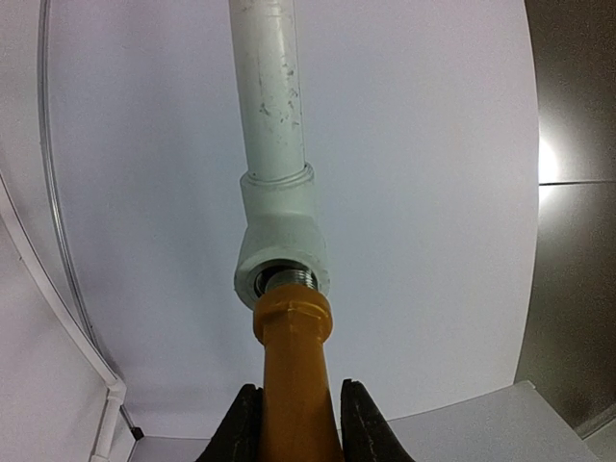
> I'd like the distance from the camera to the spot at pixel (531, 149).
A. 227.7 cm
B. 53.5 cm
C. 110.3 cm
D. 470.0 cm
B
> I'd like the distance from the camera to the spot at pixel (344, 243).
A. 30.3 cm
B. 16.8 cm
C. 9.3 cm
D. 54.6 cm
D
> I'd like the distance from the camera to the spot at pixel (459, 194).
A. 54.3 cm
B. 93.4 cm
A
